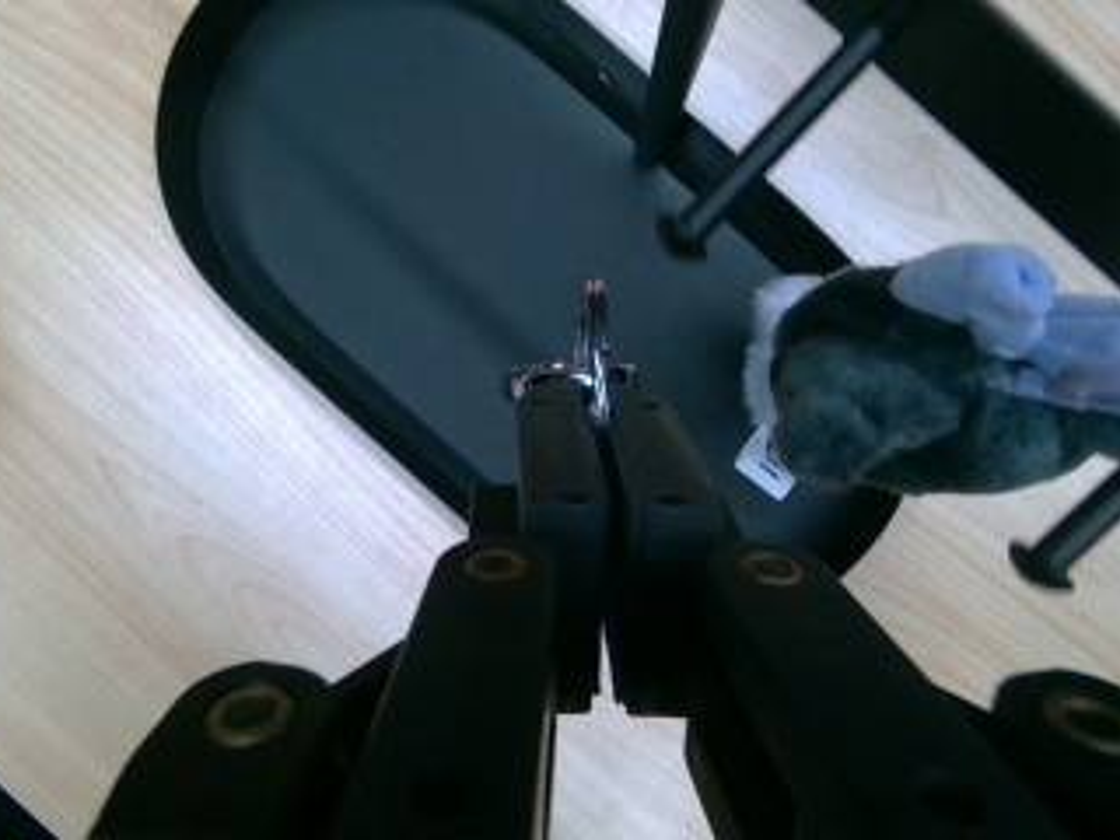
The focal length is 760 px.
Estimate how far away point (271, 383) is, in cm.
29.8
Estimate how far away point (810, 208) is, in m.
0.280
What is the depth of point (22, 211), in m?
0.303
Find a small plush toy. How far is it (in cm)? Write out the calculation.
Pixel: (929, 362)
Edge pixels: (1004, 487), (1011, 246)
Apparent span = sqrt((1011 - 1004)^2 + (487 - 246)^2) = 241 px
True span ≈ 4.5 cm
Distance = focal length * true span / apparent span = 760 * 4.5 / 241 = 14.2 cm
